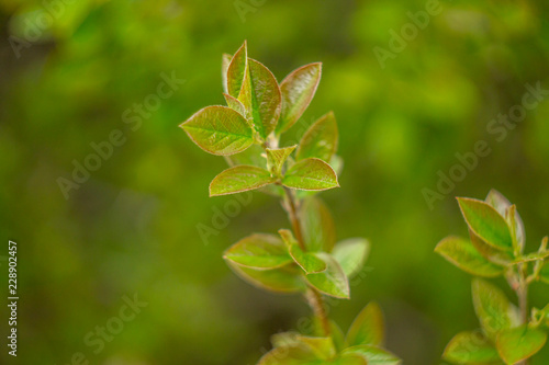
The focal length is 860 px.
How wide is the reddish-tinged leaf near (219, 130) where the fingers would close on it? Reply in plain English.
The true width of the reddish-tinged leaf near (219, 130) is 1.7cm.
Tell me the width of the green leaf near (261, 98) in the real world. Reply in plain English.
The real width of the green leaf near (261, 98) is roughly 1.4cm.
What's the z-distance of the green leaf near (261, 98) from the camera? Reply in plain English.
The camera sees the green leaf near (261, 98) at a depth of 30.5cm.
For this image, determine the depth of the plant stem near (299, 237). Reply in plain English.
From the lens, the plant stem near (299, 237) is about 32.9cm away.
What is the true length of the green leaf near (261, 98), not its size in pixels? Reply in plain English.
The estimated length of the green leaf near (261, 98) is 2.8cm.
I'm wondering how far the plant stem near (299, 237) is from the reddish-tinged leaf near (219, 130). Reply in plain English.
The reddish-tinged leaf near (219, 130) and the plant stem near (299, 237) are 5.9cm apart.
